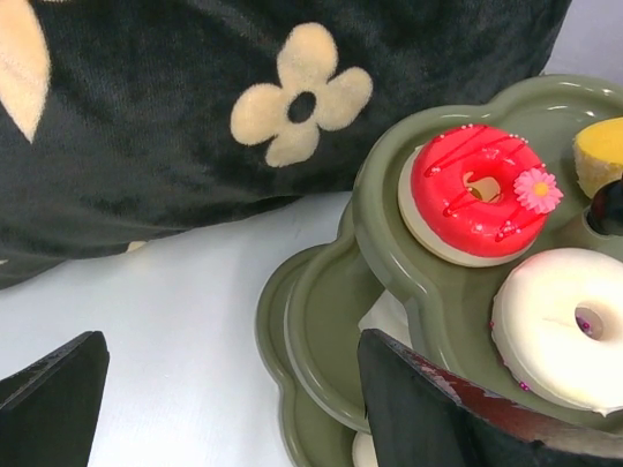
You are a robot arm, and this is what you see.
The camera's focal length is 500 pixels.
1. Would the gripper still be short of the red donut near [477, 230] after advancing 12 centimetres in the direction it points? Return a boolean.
False
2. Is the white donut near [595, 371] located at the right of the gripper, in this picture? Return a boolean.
True
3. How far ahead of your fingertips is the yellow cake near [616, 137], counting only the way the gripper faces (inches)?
Around 4.8 inches
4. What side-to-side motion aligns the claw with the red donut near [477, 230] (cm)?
Right 10.5 centimetres
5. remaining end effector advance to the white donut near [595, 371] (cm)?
Around 1.2 centimetres
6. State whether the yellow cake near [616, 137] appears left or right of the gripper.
Right
